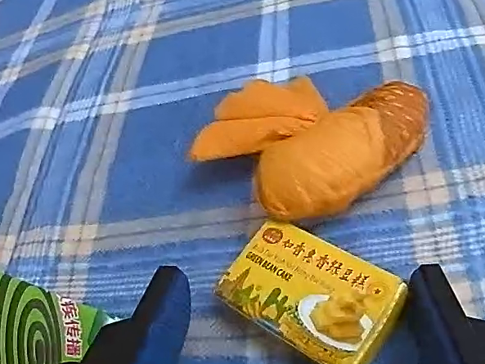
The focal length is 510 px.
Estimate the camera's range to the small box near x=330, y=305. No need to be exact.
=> 11 centimeters
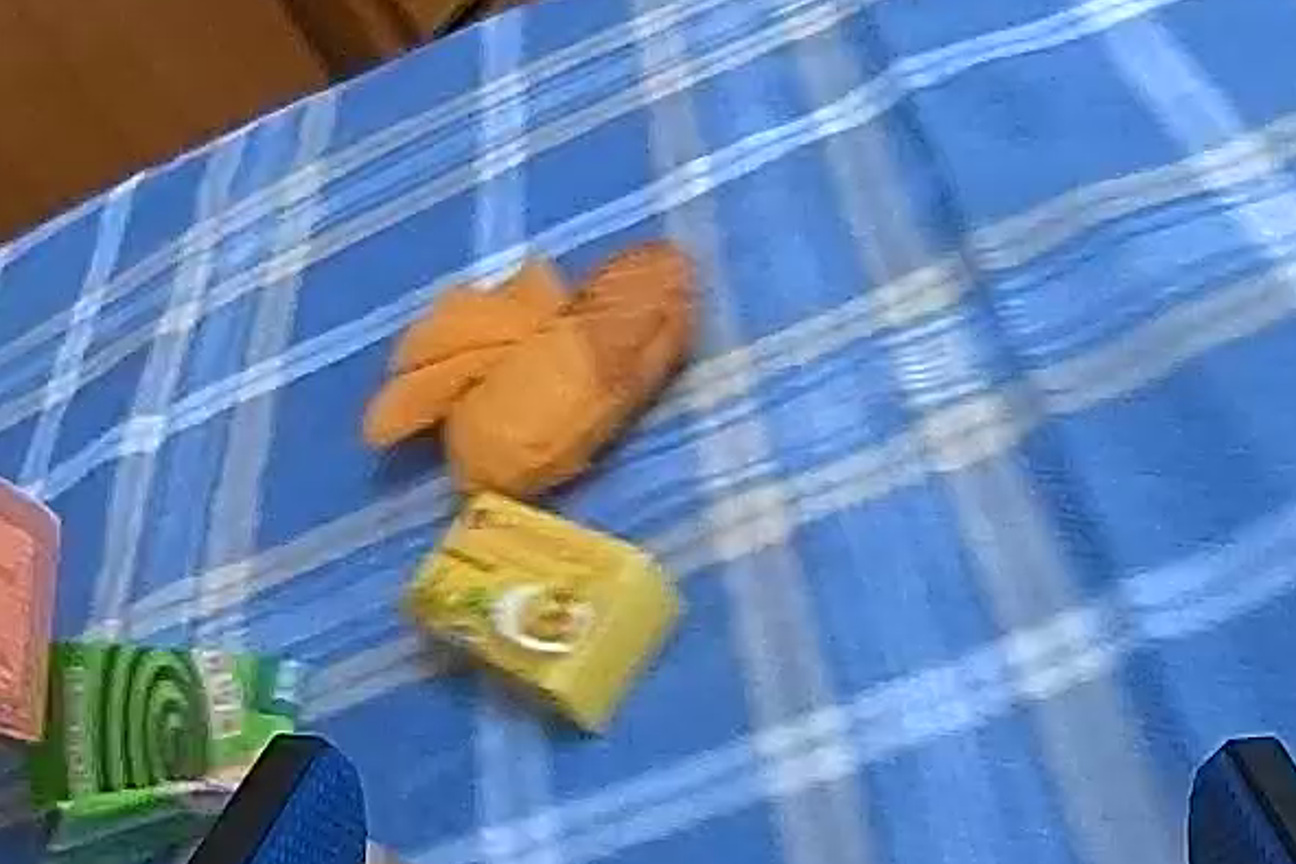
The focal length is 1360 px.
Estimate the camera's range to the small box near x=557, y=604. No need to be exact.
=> 21 centimeters
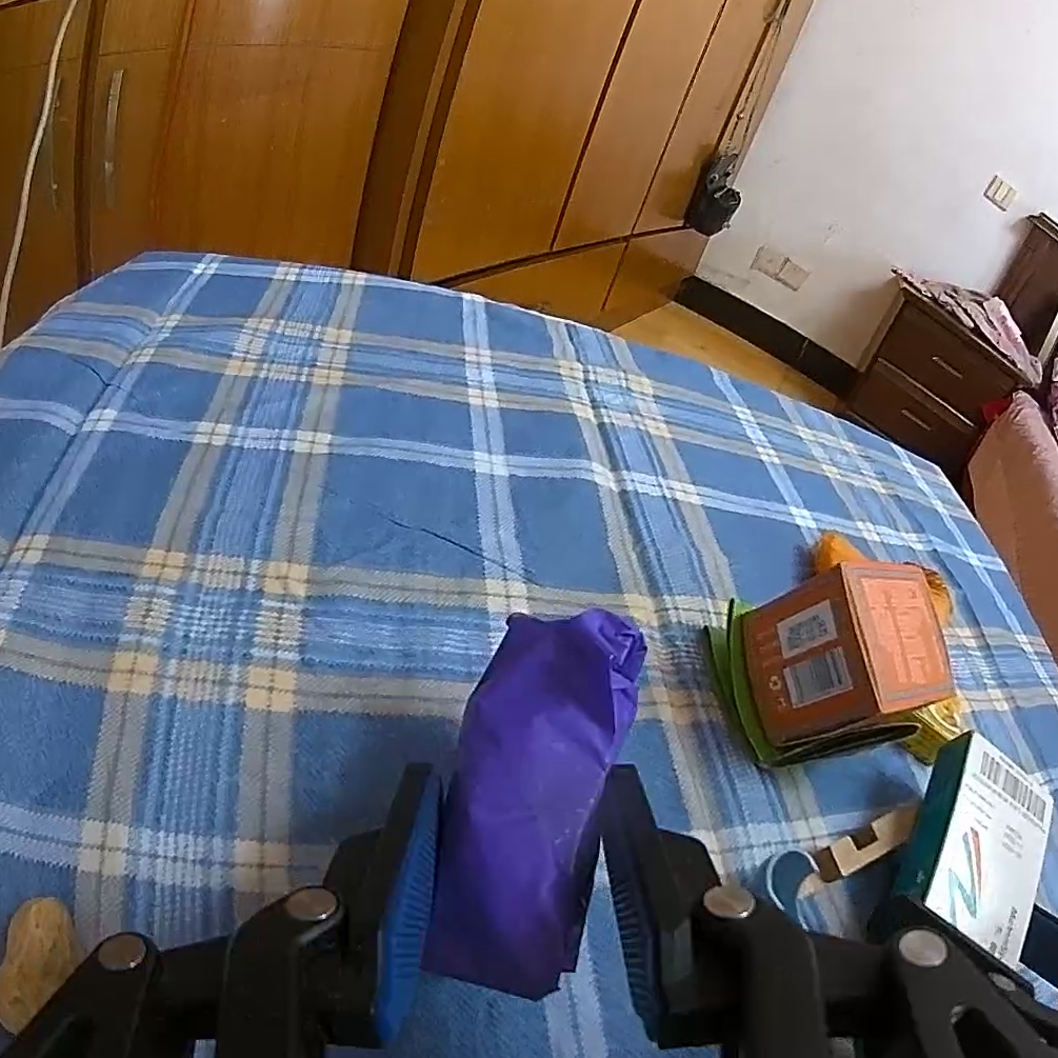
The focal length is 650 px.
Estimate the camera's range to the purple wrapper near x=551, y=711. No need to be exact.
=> 12 centimeters
